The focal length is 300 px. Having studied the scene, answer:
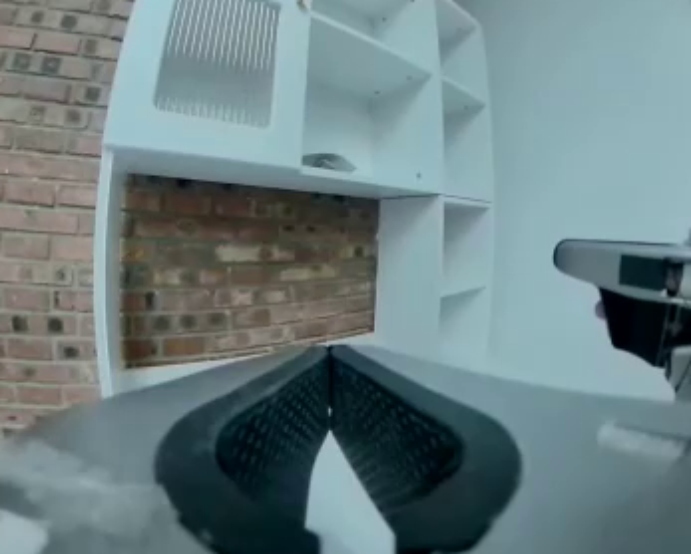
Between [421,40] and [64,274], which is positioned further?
[421,40]

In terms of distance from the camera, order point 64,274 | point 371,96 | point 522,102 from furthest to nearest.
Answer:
1. point 522,102
2. point 371,96
3. point 64,274

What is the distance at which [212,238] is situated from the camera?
0.695 meters

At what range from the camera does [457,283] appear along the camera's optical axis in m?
0.893

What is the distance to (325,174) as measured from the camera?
50.7 cm

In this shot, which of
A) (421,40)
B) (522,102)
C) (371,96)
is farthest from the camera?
(522,102)

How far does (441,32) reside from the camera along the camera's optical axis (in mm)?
804

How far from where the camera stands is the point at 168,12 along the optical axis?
27.4cm

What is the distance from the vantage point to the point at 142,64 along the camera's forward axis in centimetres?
28.1

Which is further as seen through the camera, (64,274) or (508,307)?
(508,307)

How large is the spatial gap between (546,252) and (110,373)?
1256mm

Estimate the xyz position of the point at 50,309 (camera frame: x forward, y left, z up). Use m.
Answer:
(0.507, 0.634, -0.118)

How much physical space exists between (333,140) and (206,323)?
59.6 centimetres

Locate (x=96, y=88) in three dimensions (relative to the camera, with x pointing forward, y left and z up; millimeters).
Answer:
(447, 562, 384)

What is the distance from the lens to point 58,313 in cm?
51.9

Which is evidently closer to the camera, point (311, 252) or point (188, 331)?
point (188, 331)

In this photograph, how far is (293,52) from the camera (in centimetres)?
40.2

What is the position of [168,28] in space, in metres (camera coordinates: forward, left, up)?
(0.283, 0.255, 0.338)

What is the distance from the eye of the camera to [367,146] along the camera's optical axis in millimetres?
841

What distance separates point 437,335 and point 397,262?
0.227 metres

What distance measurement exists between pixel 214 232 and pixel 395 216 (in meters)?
0.497

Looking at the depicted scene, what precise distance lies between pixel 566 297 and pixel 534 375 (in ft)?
1.091

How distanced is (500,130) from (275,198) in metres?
0.958
